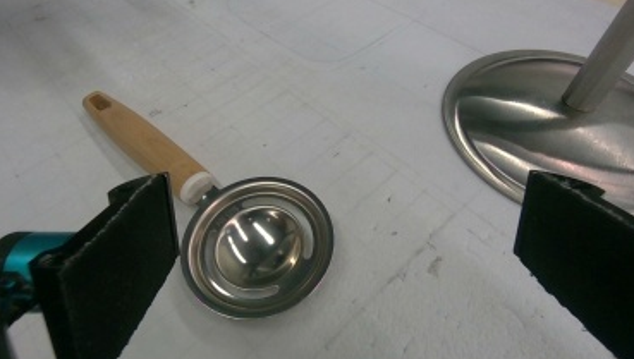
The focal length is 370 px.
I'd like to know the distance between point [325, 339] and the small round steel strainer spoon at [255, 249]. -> around 5.1 centimeters
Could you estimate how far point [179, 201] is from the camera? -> around 20.6 centimeters
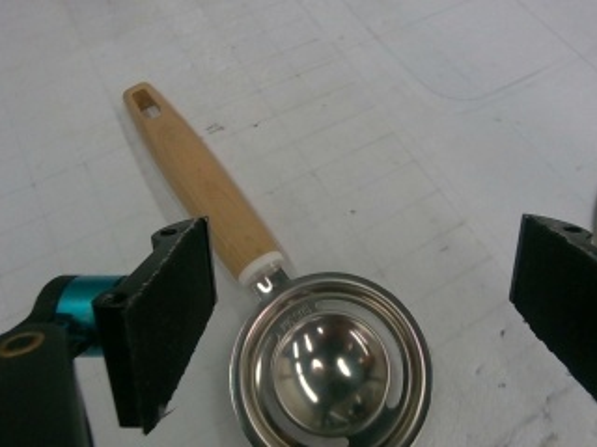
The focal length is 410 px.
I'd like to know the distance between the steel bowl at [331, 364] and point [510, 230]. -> around 10.5 centimeters
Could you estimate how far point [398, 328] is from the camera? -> around 15.4 centimeters
